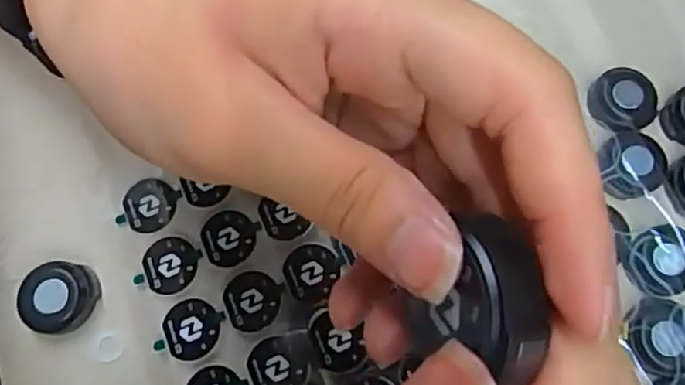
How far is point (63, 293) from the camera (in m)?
0.254
